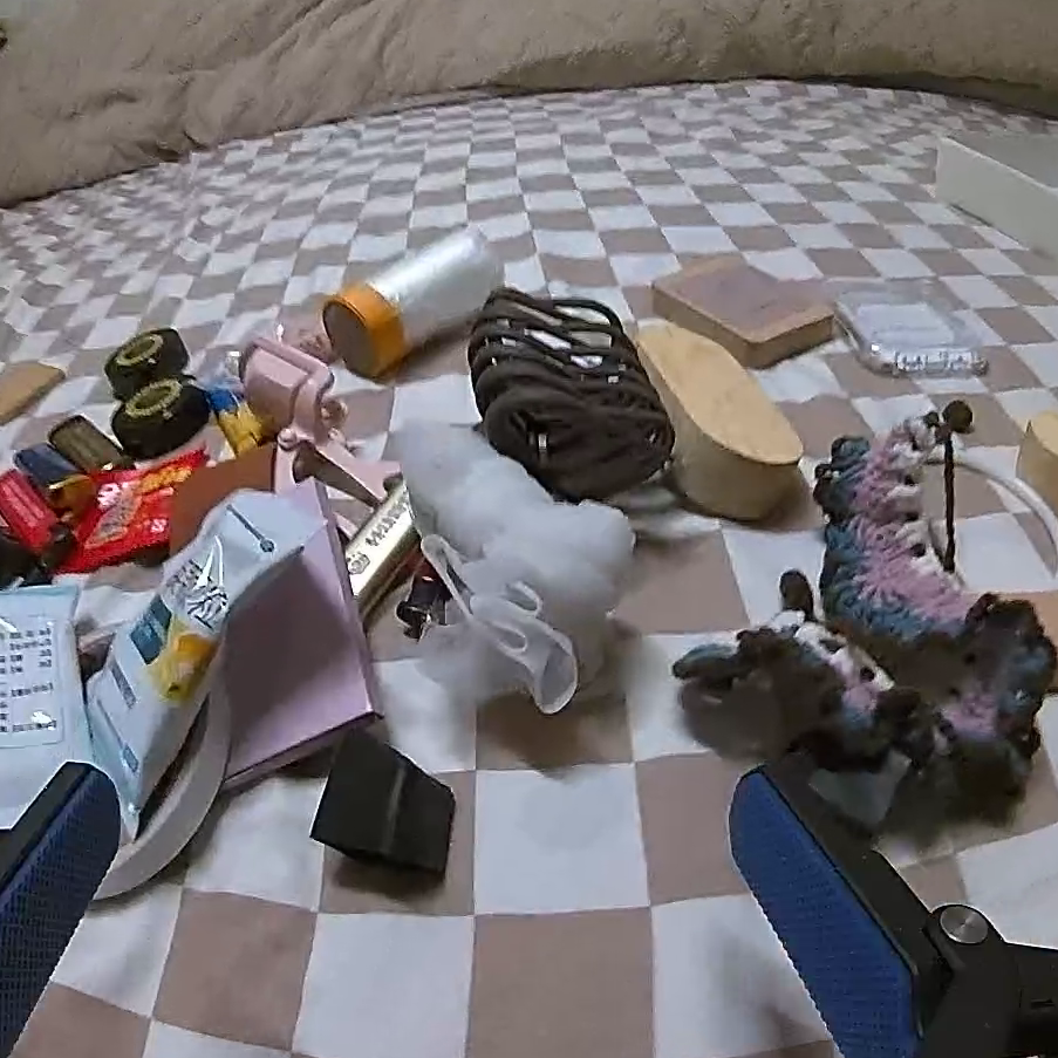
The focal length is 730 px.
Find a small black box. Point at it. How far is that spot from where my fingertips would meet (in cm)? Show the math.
Where the fingertips would meet: at (434, 763), depth ≈ 12.9 cm
Small black box: at (380, 806), depth ≈ 15.5 cm
Ahead = object depth - fingertip depth = 15.5 - 12.9 = 2.6 cm
Right of the fingertips ≈ -1.2 cm
Down from the fingertips ≈ 1.8 cm
Distance = √(ahead² + right² + down²) = √(2.6² + (-1.2)² + 1.8²) = 3.4 cm
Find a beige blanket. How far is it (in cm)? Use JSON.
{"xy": [538, 25], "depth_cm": 66.6}
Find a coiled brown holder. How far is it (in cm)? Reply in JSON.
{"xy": [561, 388], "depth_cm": 20.0}
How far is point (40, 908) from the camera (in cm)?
7.7
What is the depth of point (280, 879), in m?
0.17
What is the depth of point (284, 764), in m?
0.18
